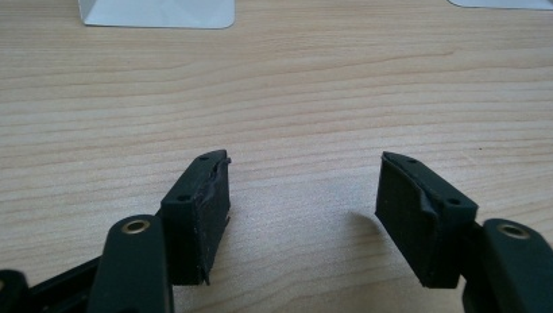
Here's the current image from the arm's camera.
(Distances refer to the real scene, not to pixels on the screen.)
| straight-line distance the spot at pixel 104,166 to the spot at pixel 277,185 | 6.8 cm |
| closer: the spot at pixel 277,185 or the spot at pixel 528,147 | The spot at pixel 277,185 |
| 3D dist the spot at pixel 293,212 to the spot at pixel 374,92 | 8.2 cm |
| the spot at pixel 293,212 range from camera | 10.9 cm |
